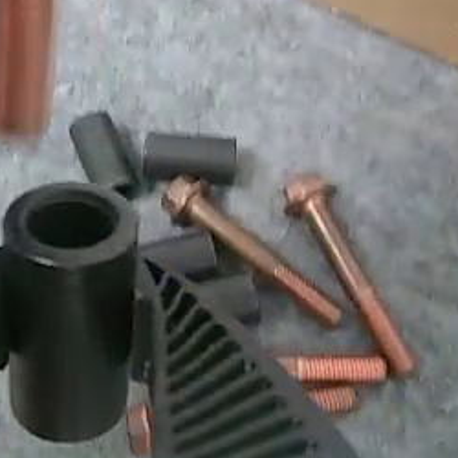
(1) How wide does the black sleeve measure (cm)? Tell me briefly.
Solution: Roughly 1.9 cm.
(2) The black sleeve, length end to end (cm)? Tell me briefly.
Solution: Around 4.3 cm long.
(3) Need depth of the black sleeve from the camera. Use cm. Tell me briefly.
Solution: It's about 11.9 cm away.
